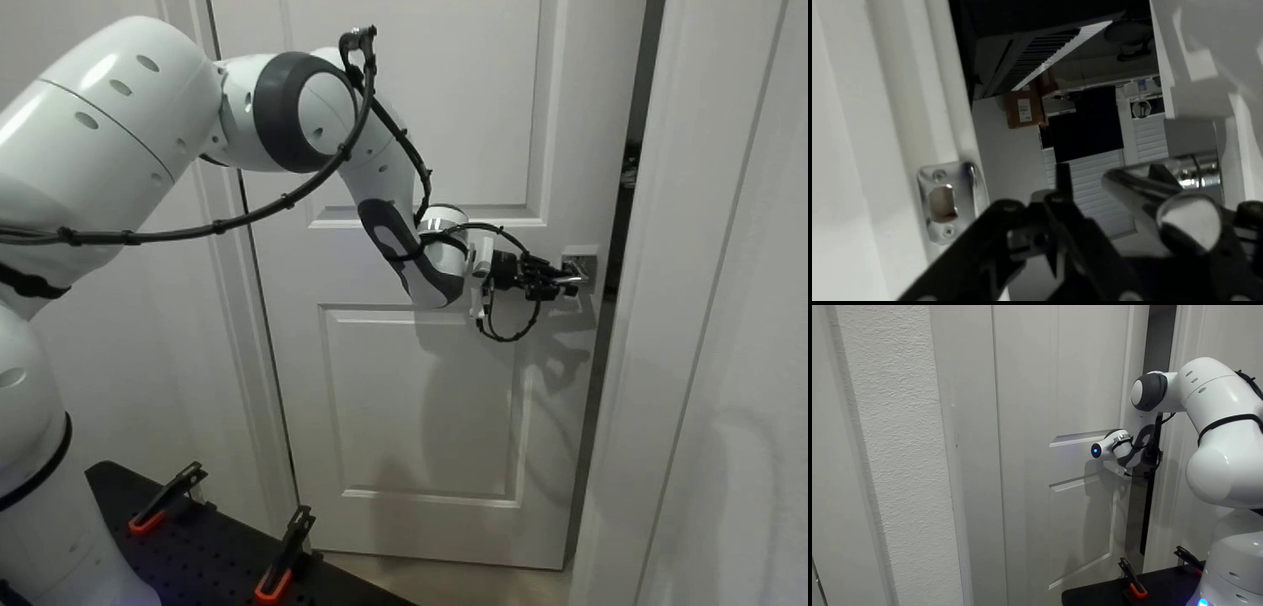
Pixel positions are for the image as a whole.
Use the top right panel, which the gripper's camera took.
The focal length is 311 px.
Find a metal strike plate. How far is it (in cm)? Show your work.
Position in the image: (965, 187)
Opposite edges: (922, 208), (975, 199)
Span in the image = √((975 − 922)² + (208 − 199)²) = 54 px
Physical span ≈ 3.5 cm
Depth = focal length × physical span ÷ span in the image = 311 × 3.5 ÷ 54 = 20.2 cm
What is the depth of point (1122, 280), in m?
0.074
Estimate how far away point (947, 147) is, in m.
0.221
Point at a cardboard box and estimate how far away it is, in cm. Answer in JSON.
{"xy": [1026, 106], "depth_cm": 300.7}
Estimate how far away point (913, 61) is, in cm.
21.2
